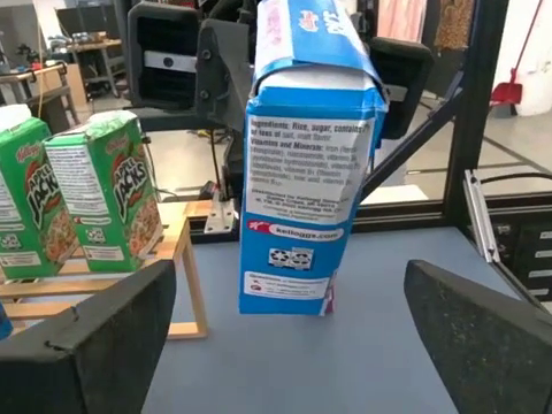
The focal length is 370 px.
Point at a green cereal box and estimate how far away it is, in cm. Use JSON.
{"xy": [96, 153], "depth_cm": 26.7}
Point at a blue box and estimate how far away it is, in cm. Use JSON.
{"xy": [317, 107], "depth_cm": 9.9}
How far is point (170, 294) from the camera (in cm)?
10.2
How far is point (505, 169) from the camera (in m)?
2.767
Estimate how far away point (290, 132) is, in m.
0.104
